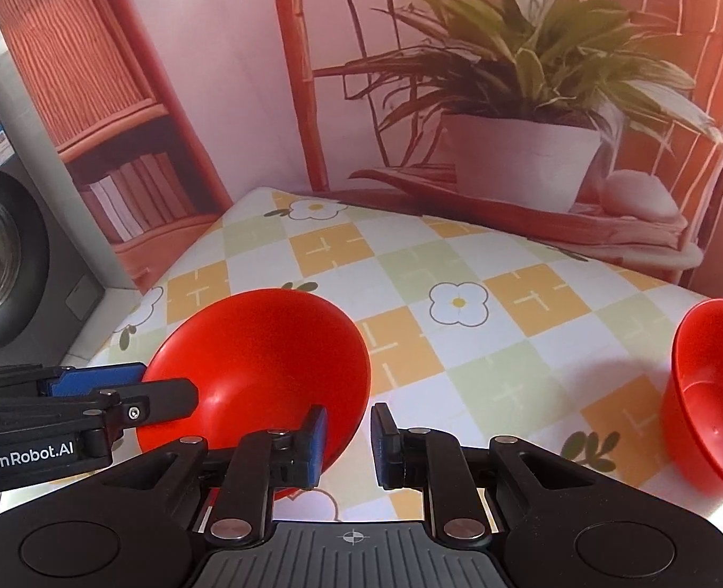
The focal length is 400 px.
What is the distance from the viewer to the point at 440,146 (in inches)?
13.65

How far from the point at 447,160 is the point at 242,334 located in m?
0.260

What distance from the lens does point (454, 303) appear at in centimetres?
25.9

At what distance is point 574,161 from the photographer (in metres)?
0.306

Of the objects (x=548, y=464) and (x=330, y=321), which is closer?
(x=548, y=464)

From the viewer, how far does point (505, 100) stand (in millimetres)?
288

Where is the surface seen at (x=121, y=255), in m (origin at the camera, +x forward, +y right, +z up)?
(0.516, -0.357, 0.062)

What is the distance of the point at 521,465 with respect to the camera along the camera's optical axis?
2.91 inches

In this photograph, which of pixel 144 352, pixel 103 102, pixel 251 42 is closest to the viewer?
pixel 144 352

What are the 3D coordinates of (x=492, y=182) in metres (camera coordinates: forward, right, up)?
(0.352, 0.123, 0.106)

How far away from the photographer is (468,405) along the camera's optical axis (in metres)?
0.206

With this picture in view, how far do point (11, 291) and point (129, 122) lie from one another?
2.787 ft

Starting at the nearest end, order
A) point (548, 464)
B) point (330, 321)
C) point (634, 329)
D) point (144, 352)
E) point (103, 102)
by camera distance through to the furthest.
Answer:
point (548, 464) → point (330, 321) → point (634, 329) → point (144, 352) → point (103, 102)

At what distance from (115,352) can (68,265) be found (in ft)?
3.491

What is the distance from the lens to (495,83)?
0.279 m

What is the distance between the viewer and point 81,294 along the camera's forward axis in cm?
108.8

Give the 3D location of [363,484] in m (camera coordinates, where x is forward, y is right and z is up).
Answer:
(0.183, 0.001, -0.095)

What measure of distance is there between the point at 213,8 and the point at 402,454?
35.9 centimetres

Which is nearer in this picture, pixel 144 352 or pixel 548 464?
pixel 548 464

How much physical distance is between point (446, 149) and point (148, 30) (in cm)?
31.3

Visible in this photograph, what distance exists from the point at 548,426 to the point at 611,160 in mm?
251

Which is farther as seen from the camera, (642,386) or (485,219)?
(485,219)

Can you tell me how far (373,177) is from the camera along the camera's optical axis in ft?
1.305
